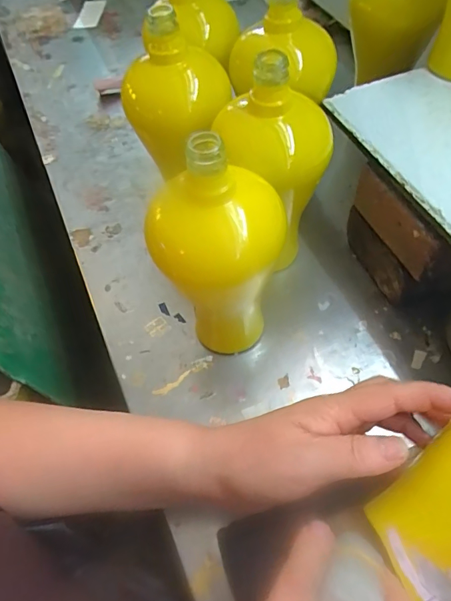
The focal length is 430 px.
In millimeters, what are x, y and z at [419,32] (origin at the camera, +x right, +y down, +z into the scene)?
(225, -305, 528)

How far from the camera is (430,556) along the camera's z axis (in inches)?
8.09

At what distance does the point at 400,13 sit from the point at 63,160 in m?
0.46

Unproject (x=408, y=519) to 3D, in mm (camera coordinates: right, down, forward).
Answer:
(98, 118, 220)

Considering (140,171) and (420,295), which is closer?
(420,295)

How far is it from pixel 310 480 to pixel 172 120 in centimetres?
36.8

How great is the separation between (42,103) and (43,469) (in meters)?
0.62

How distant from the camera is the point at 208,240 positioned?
1.019 ft

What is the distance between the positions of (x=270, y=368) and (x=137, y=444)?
0.584 ft

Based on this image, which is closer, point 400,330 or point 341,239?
point 400,330

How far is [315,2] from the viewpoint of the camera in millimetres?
798

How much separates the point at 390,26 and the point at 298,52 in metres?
0.16

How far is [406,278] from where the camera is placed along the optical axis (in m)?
0.41

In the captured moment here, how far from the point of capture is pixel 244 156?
1.275 ft

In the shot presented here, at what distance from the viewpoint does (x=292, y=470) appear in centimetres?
23.2

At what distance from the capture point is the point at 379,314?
1.473ft

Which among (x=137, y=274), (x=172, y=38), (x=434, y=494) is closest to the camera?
(x=434, y=494)

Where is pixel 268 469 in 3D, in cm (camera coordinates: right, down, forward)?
(2.4, 9.7, 23.5)

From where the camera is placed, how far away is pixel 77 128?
671 millimetres

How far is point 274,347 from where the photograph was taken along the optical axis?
17.11 inches

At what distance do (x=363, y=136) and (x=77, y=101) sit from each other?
0.49m

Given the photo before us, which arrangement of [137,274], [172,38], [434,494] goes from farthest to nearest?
[137,274]
[172,38]
[434,494]

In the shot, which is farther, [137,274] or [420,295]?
[137,274]
